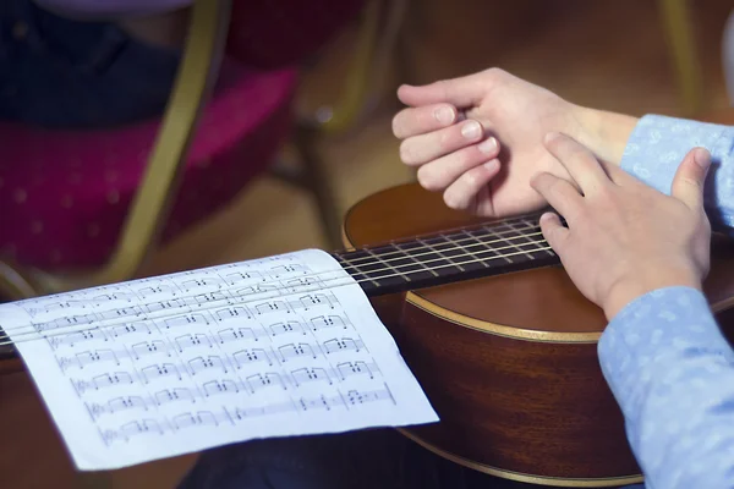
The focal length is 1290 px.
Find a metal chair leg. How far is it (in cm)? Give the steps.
Pixel: (318, 182)
Opposite edges: (301, 126), (337, 248)
Apparent span = √((337 − 301)² + (248 − 126)²) = 127 px
Actual span ≈ 14.8 cm
Distance from the camera = focal length × actual span ÷ apparent span = 1290 × 14.8 ÷ 127 = 150.3 cm
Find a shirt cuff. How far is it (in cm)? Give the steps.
Pixel: (657, 341)
Opposite edges: (606, 378), (707, 305)
Apparent span = √((707 − 606)² + (378 − 305)²) = 125 px
Actual span ≈ 7.9 cm
Distance from the camera = focal length × actual span ÷ apparent span = 1290 × 7.9 ÷ 125 = 81.5 cm
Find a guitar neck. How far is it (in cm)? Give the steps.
Pixel: (449, 256)
Opposite edges: (346, 270), (547, 243)
Apparent span = √((547 − 346)² + (270 − 243)²) = 203 px
Actual span ≈ 15.1 cm
Distance from the camera = focal length × actual span ÷ apparent span = 1290 × 15.1 ÷ 203 = 96.0 cm
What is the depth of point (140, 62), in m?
1.256
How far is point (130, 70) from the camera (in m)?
1.245
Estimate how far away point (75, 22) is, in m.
1.251
